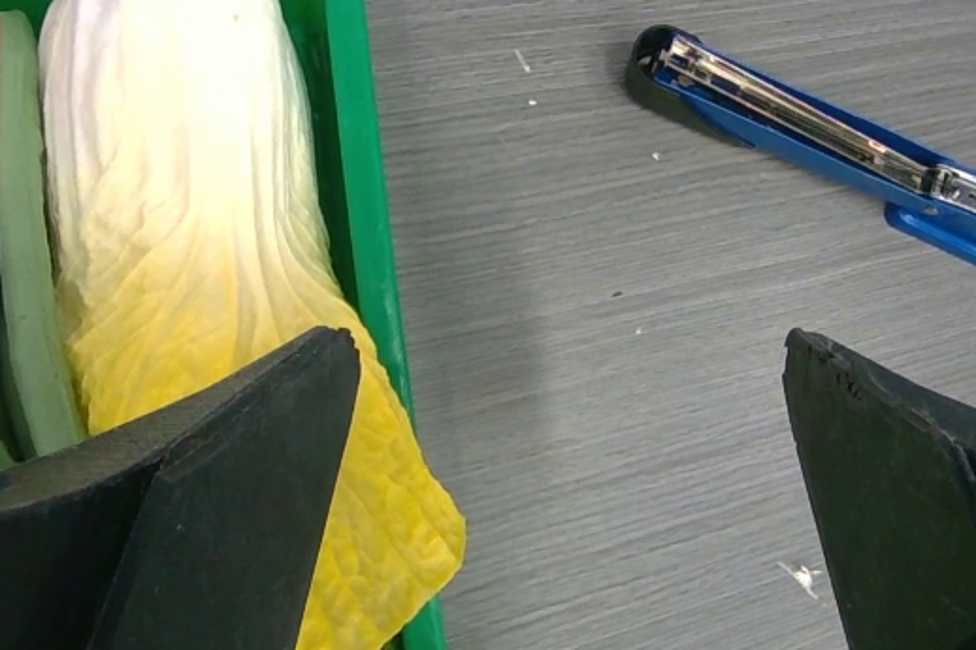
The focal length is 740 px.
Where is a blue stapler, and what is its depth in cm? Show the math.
Pixel: (944, 204)
Edges: (887, 220), (922, 145)
Apparent size = sqrt((922 - 887)^2 + (220 - 145)^2) = 83 px
True size ≈ 3.6 cm
Depth = focal length * true size / apparent size = 740 * 3.6 / 83 = 32.1 cm
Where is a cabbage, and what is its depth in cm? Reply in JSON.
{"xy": [191, 232], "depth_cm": 19.1}
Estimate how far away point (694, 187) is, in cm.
31.3
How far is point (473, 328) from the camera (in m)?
0.286
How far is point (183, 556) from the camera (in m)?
0.084
